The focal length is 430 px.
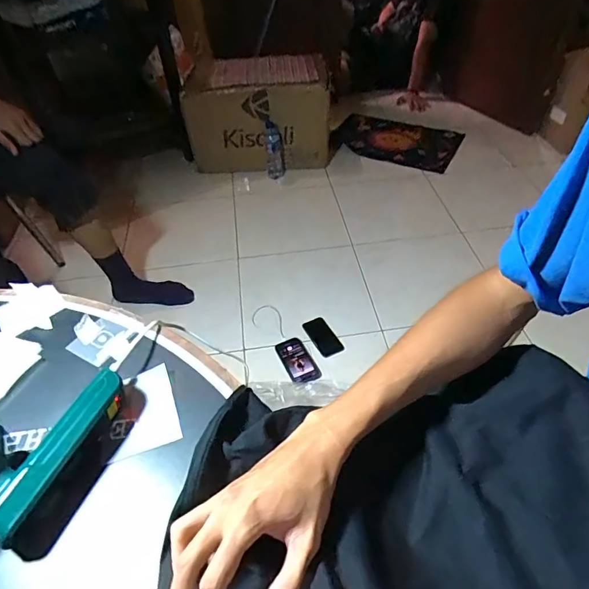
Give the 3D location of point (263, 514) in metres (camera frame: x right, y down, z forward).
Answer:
(-0.023, 0.166, 0.317)

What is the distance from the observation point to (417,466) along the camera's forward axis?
1.288 ft

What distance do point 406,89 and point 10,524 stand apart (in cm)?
246.3

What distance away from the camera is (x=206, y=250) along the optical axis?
148.7 centimetres

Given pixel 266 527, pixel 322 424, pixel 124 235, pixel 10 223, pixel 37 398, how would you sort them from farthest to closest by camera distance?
1. pixel 124 235
2. pixel 10 223
3. pixel 37 398
4. pixel 322 424
5. pixel 266 527

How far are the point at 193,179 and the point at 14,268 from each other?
3.193 ft

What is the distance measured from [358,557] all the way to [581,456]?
204mm

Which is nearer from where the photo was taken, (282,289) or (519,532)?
(519,532)

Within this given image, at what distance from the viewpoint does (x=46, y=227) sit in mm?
1413

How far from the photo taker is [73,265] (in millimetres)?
1483

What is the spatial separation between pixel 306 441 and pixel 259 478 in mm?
51

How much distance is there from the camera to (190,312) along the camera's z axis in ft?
4.453

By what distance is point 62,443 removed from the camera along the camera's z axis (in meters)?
0.390

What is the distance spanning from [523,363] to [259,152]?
5.125 feet

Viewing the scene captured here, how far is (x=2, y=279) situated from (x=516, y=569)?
1218 millimetres

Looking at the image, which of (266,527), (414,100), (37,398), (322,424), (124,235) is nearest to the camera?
(266,527)

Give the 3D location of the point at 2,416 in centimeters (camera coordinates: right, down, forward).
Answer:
(-30.7, 12.9, 46.2)

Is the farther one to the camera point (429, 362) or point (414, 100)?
point (414, 100)

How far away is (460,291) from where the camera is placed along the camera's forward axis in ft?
1.428

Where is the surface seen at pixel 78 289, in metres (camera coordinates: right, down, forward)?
(-0.731, -0.013, 1.511)

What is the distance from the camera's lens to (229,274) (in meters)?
1.438

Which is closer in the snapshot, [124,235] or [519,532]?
[519,532]

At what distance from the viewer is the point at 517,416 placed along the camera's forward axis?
1.261 feet
